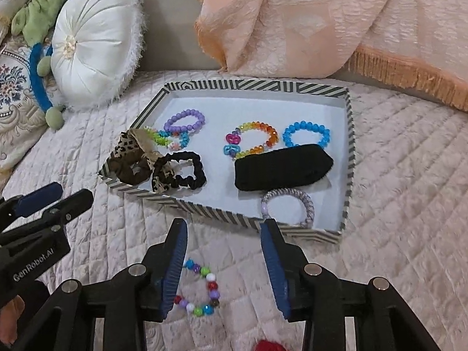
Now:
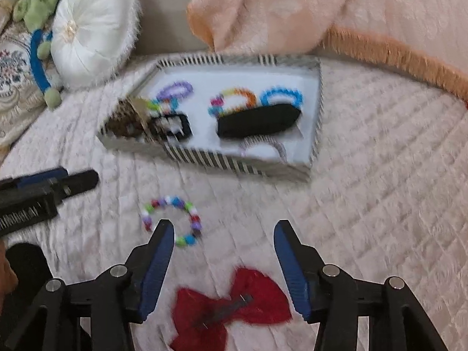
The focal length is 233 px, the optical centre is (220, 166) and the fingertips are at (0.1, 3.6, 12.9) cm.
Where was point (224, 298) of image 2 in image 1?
out of view
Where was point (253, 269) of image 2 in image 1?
[276, 343]
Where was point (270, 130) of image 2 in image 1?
[295, 181]
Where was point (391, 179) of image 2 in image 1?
[422, 234]
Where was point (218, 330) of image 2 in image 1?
out of view
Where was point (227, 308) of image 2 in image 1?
out of view
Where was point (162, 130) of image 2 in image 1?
[171, 175]
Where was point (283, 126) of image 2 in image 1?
[310, 177]
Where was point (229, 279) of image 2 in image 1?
out of view
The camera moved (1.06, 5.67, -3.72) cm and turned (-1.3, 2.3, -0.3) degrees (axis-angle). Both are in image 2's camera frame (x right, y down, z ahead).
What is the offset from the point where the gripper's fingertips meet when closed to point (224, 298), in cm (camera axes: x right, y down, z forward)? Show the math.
Same point in image 1: out of view, so can't triangulate
Depth by eye ≈ 18.5 cm
Right of the camera ≈ 0.4 cm
Down from the camera ≈ 11.8 cm
From the fingertips = (right, down, depth) - fingertips = (0.4, 11.8, 18.5) - (0.1, 3.6, 12.9) = (0.3, 8.2, 5.6) cm
Between the fingers? no
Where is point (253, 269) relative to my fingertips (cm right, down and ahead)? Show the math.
Same point in image 1: (276, 343)
Lens distortion: too large to triangulate
Depth by eye ≈ 19.7 cm
Right of the camera ≈ 3.1 cm
Down from the camera ≈ 9.4 cm
From the fingertips = (right, down, depth) - fingertips = (3.1, 9.4, 19.7) - (0.1, 3.6, 12.9) = (3.0, 5.8, 6.8) cm
Between the fingers? no
